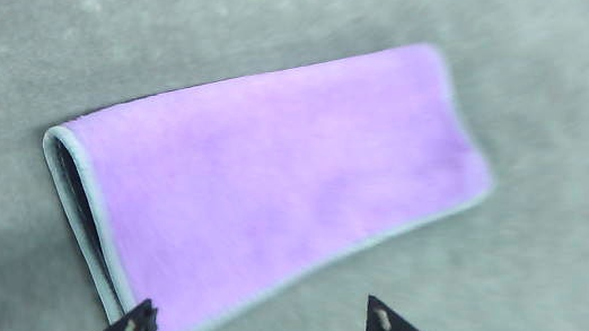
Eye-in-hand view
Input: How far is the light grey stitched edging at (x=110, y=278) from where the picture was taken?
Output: ~230 millimeters
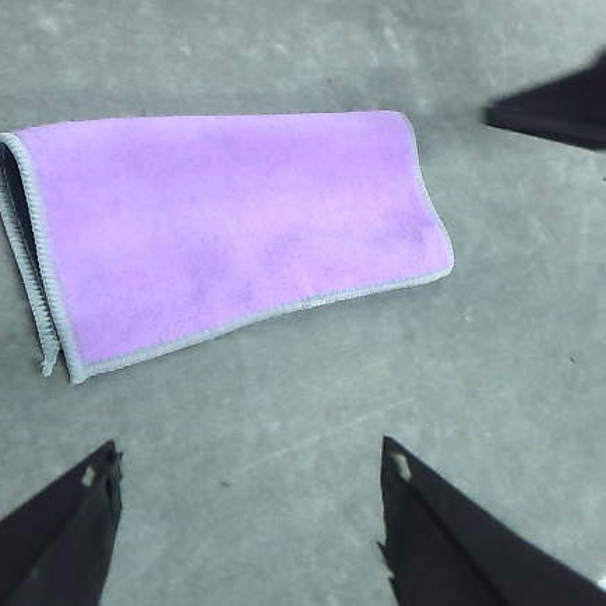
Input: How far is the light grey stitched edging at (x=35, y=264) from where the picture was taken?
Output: ~282 millimeters
